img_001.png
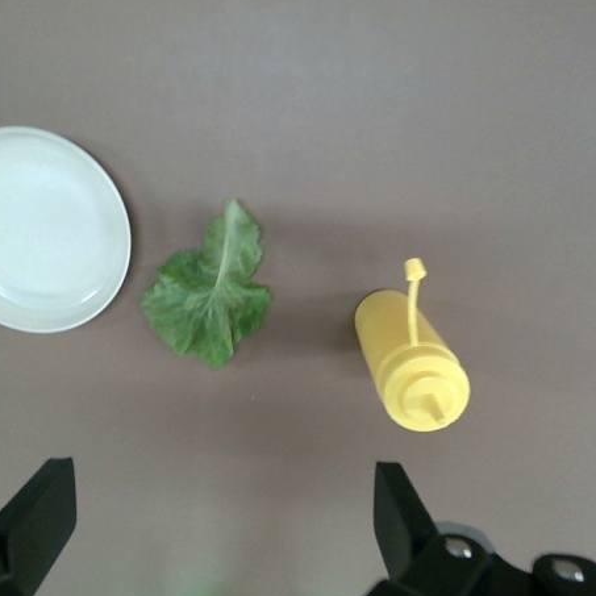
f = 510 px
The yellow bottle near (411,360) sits 14 inches from the camera.
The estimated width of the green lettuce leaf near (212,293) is 6 inches.
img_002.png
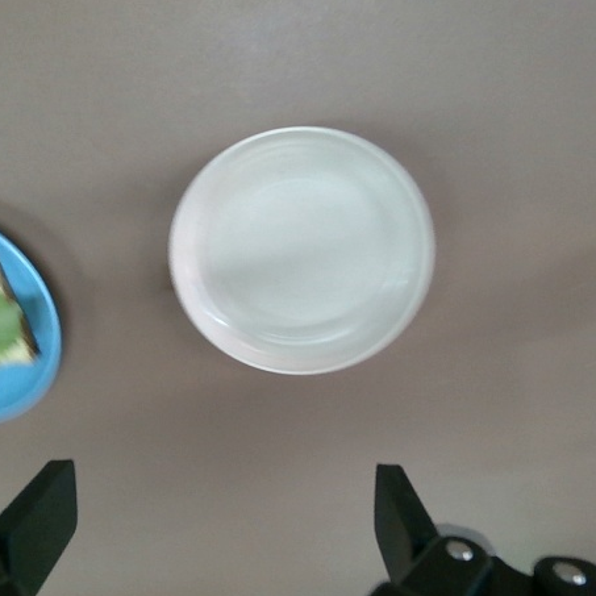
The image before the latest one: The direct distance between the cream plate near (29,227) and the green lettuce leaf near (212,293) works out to 8 inches.
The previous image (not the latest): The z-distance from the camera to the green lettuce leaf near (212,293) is 20 inches.
